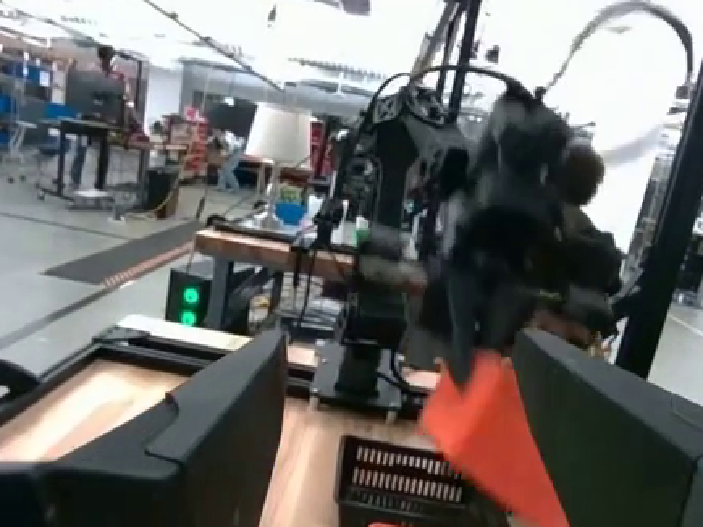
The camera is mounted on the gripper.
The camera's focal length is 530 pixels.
what depth is pixel (416, 20) at
A: 15.8 feet
B: 33.0 feet
C: 47.6 feet
D: 22.9 feet
A
Estimate depth: pixel (130, 105).
A: 6.9 feet
B: 10.7 feet
C: 16.6 feet
D: 25.7 feet
C
Depth-wise, pixel (694, 191) or pixel (215, 7): which comes first?
A: pixel (694, 191)
B: pixel (215, 7)
A
